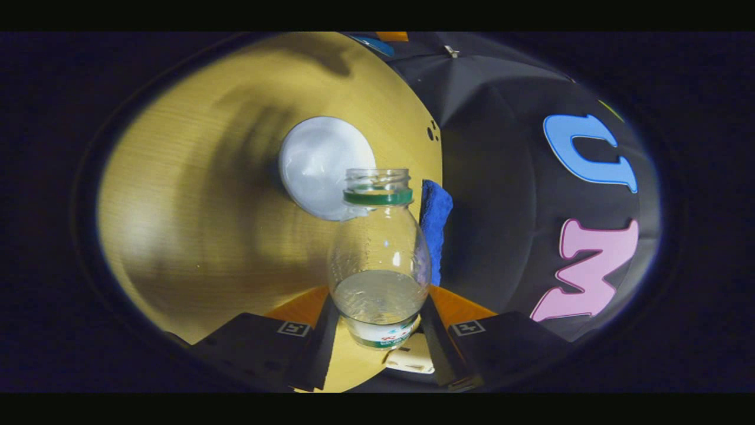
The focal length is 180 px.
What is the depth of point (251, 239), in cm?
10.5
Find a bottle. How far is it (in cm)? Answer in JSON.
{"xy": [378, 255], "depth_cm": 9.0}
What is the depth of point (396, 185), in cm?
8.7
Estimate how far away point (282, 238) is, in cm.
12.8
